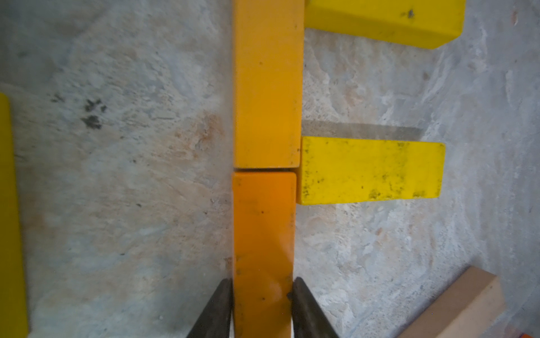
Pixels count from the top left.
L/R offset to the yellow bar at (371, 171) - Right by 2.1 inches
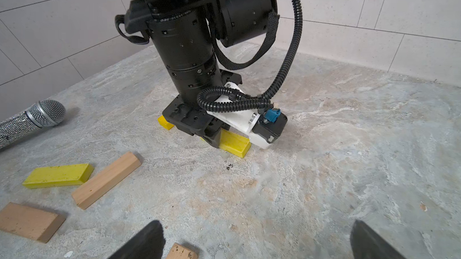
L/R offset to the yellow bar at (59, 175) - Left by 12.1 inches
